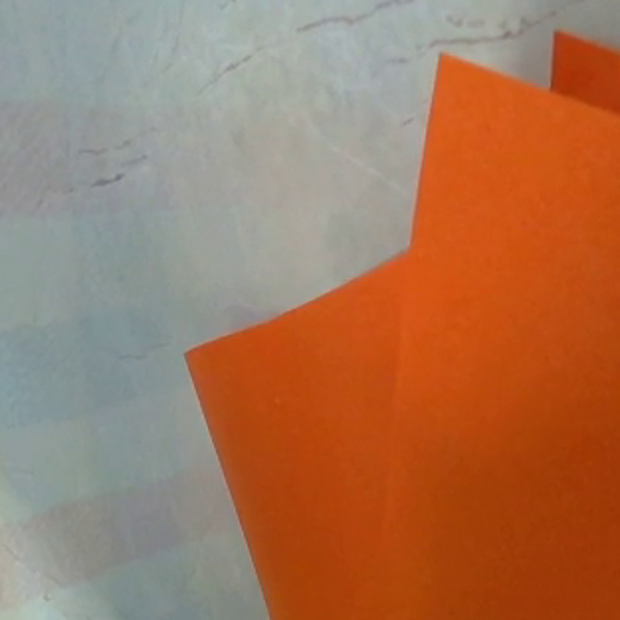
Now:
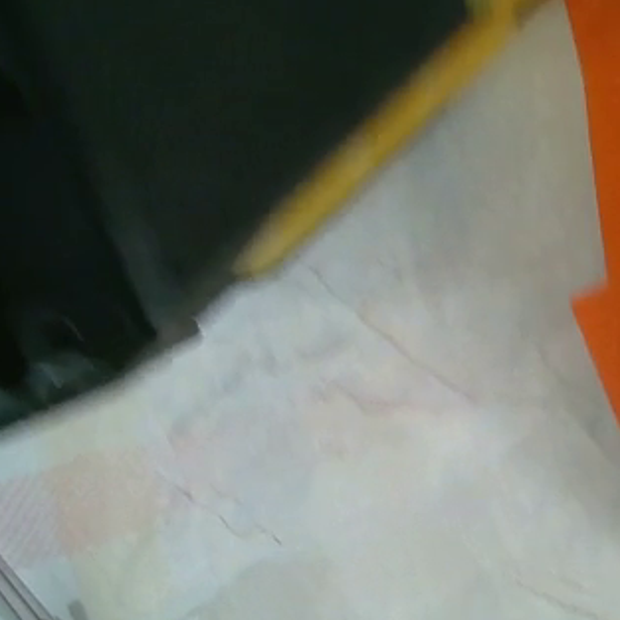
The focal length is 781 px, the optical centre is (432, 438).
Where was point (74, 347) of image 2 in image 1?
moved
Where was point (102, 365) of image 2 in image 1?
moved
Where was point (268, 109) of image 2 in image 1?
out of view
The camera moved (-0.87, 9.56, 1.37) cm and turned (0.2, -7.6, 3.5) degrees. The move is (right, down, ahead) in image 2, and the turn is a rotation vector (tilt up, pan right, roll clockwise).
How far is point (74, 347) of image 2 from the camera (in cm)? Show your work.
In image 1: it moved, so can't triangulate
Depth ≈ 6.6 cm
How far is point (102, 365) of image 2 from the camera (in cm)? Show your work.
In image 1: it moved, so can't triangulate
Depth ≈ 6.7 cm
